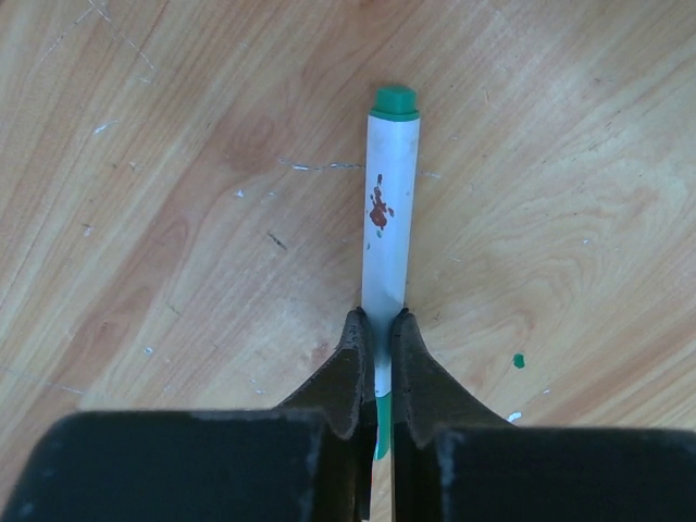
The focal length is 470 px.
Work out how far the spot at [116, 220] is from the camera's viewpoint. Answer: roughly 14.6 cm
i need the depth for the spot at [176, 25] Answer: roughly 12.0 cm
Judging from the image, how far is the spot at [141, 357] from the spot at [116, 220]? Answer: roughly 5.1 cm
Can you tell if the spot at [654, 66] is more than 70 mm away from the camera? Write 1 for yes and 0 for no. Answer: 1
